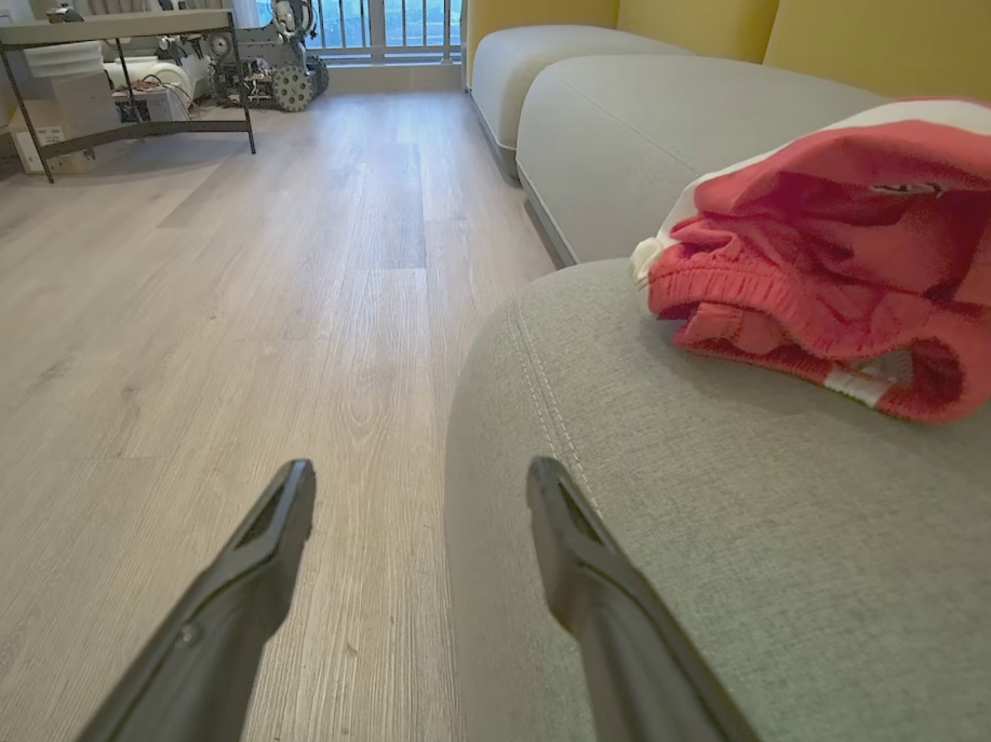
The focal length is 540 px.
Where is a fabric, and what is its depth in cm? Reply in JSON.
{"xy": [928, 176], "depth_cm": 16.9}
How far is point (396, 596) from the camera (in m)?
0.57
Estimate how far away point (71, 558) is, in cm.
62.0
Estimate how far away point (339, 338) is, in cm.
99.5
